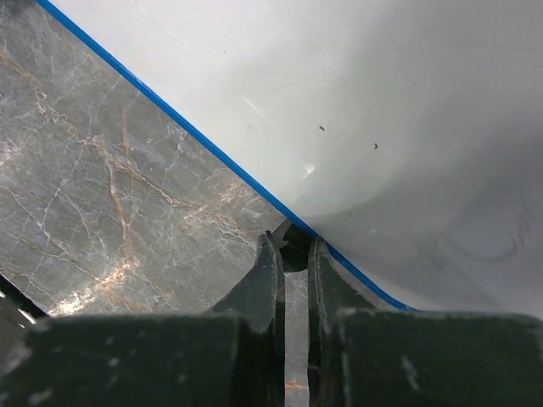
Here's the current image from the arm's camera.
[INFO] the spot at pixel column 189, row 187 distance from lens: 17.9 centimeters
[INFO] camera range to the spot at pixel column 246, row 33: 14.2 centimeters
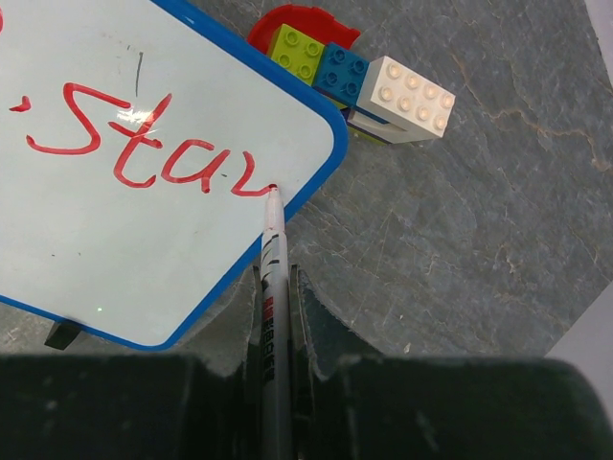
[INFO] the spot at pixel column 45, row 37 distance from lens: 14.1 centimeters
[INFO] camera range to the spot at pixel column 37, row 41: 14.2 centimeters
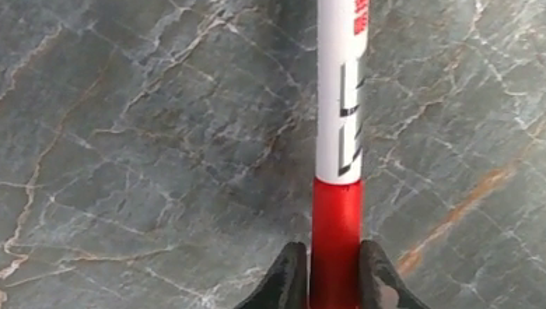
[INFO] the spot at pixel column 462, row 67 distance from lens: 14.4 centimeters
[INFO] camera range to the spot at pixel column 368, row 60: 13.9 centimeters
